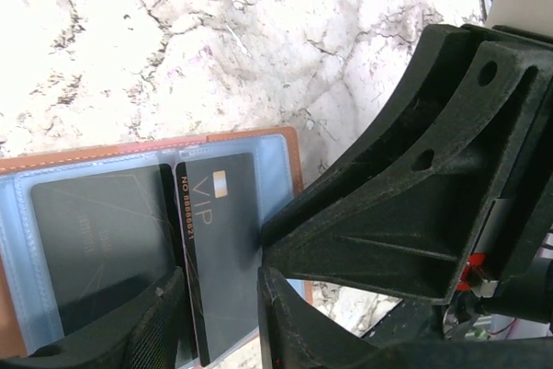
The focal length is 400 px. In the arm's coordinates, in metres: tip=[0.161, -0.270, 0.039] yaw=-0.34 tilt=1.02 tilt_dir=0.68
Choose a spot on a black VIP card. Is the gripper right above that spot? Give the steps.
Black VIP card: at (215, 181)
Spot straight below the gripper: (189, 268)
Error right in the picture: about 0.015 m
Error up in the picture: about 0.036 m
Picture right, in the arm's axes = (cos(yaw), sin(yaw)) = (cos(-0.34), sin(-0.34)) = (0.943, -0.333)
Picture up, in the arm's axes = (-sin(yaw), cos(yaw)) = (0.333, 0.943)
Move = error right * picture right + error up * picture up = 0.015 * (0.943, -0.333) + 0.036 * (0.333, 0.943) = (0.026, 0.029) m
Goal = tip + move = (0.161, -0.270) + (0.026, 0.029) = (0.187, -0.241) m
Distance to move = sqrt(0.026^2 + 0.029^2) = 0.039 m
Lined up (within 0.02 m)? 0.039 >= 0.02, so no
